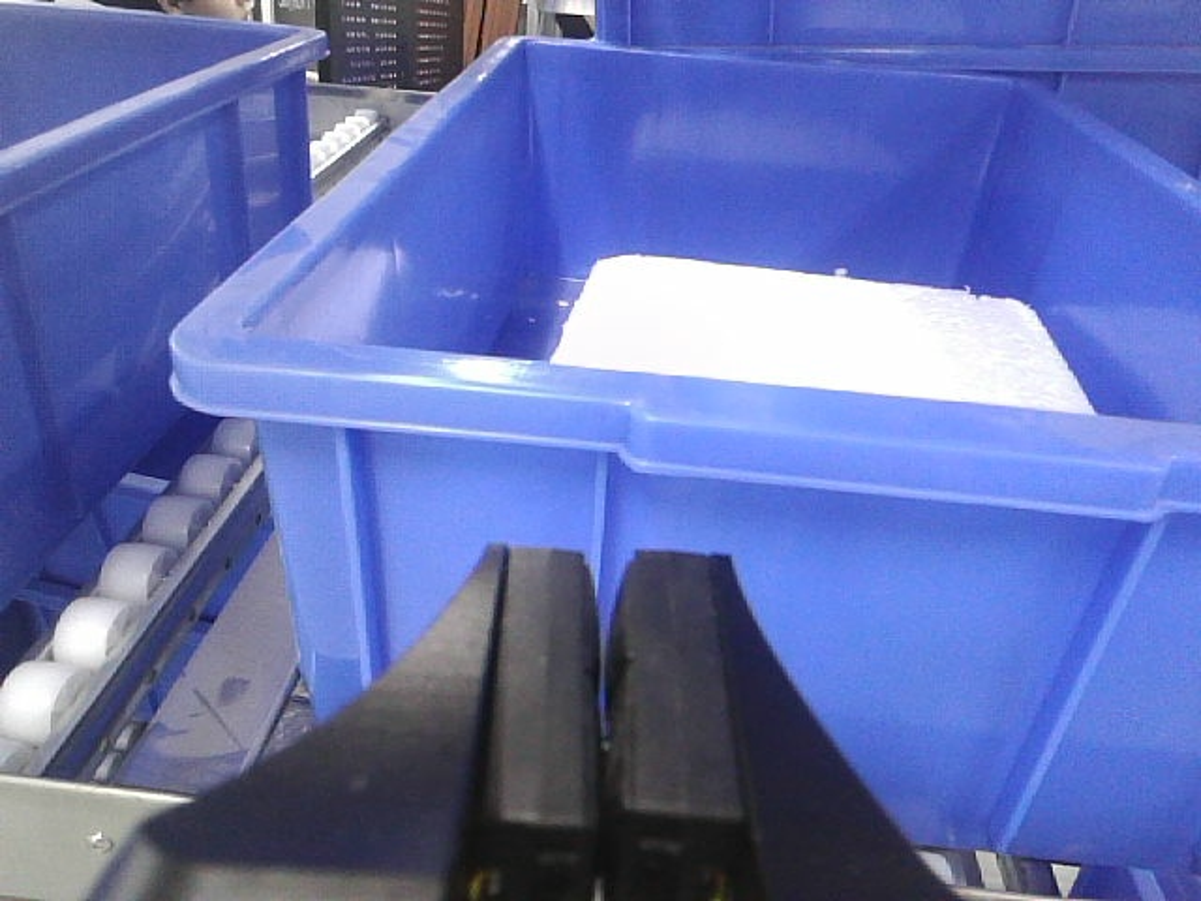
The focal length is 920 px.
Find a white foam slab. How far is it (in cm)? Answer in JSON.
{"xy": [826, 329], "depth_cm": 46.0}
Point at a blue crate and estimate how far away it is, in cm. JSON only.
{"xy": [751, 509], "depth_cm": 23.3}
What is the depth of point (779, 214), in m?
0.652
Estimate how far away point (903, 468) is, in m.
0.203
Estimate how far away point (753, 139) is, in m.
0.634
